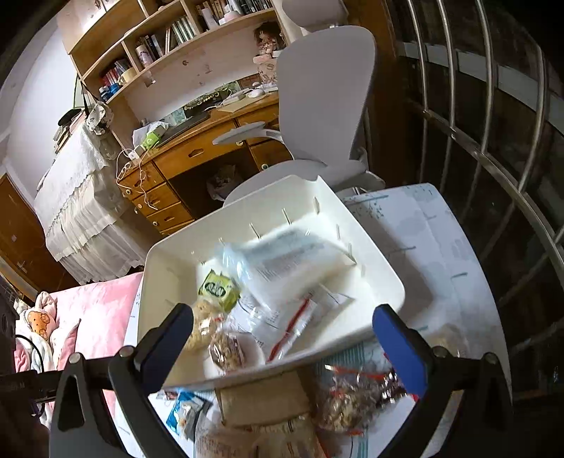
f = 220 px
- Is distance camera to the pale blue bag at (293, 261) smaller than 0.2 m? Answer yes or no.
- No
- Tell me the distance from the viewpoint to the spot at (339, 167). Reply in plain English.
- It's about 0.424 m away.
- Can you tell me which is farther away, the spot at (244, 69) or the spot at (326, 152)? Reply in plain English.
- I'd go with the spot at (244, 69).
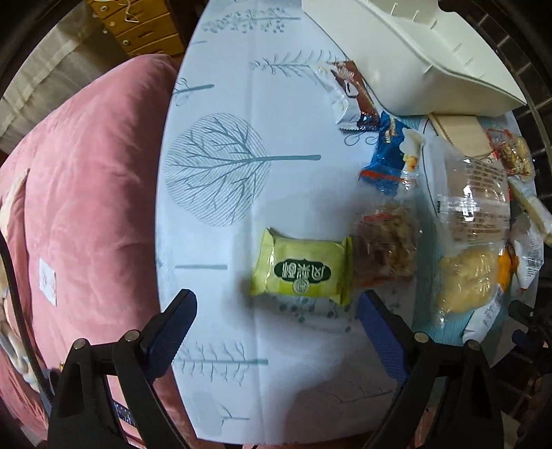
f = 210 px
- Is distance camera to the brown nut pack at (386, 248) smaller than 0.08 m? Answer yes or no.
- No
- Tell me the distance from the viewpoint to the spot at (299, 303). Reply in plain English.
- It's about 0.157 m away.
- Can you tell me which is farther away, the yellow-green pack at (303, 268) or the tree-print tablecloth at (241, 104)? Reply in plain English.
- I'd go with the tree-print tablecloth.
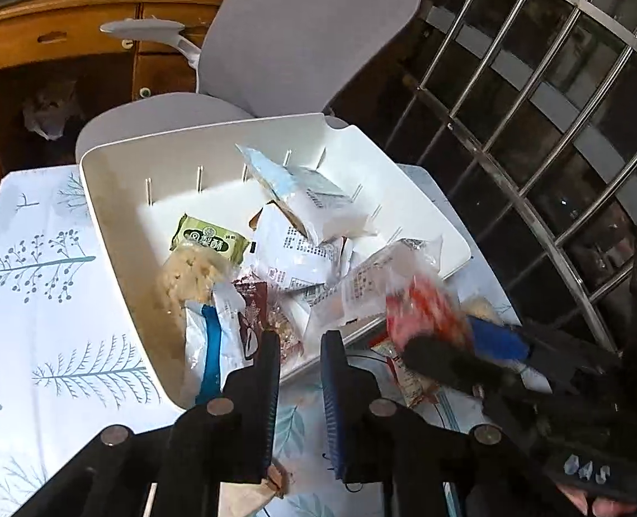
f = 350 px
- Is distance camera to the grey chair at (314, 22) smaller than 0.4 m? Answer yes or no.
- No
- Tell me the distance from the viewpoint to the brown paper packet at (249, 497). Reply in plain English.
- It's about 0.200 m away.
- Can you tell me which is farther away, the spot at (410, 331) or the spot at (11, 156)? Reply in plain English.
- I'd go with the spot at (11, 156).
